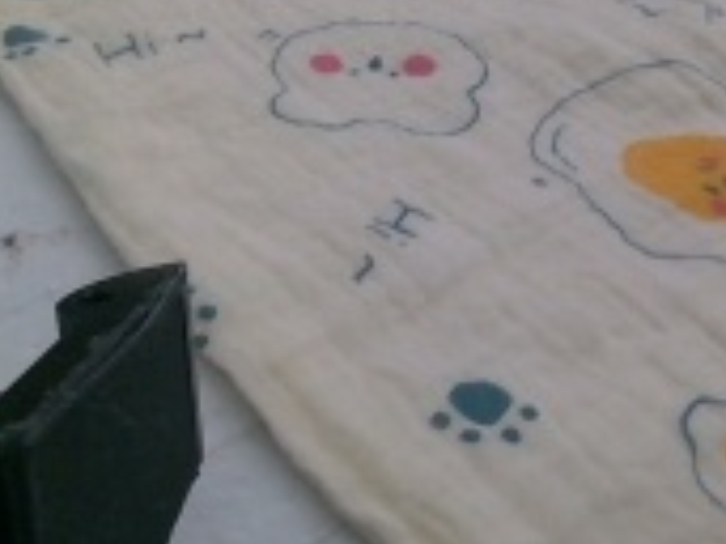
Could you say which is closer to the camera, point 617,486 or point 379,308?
point 617,486

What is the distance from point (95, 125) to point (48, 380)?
5.91 inches

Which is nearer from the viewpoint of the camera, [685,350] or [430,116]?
[685,350]

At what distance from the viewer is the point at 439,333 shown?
0.174 m

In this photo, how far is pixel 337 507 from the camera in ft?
0.481

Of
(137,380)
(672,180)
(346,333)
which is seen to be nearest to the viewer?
(137,380)

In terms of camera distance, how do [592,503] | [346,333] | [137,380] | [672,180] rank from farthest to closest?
[672,180], [346,333], [592,503], [137,380]

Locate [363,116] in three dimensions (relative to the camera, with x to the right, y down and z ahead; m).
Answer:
(0.001, -0.037, 0.223)

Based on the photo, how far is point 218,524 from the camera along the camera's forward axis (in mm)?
144

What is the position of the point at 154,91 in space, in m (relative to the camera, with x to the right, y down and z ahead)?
(-0.049, -0.043, 0.226)

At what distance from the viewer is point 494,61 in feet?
0.804

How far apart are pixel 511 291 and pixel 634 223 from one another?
0.125 ft

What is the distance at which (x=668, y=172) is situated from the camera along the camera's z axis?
8.44 inches

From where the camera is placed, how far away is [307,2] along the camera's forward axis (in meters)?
0.262

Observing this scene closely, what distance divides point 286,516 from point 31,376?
0.249 feet

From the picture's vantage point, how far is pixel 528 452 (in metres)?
0.155

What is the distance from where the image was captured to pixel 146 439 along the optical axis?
0.087m

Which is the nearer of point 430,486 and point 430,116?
point 430,486

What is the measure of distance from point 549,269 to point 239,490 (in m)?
0.079

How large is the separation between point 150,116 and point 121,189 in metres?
0.027

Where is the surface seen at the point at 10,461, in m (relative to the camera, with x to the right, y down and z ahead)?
(-0.024, 0.013, 0.066)

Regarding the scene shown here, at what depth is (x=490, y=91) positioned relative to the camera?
0.235 meters

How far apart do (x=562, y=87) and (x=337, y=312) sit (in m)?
0.102
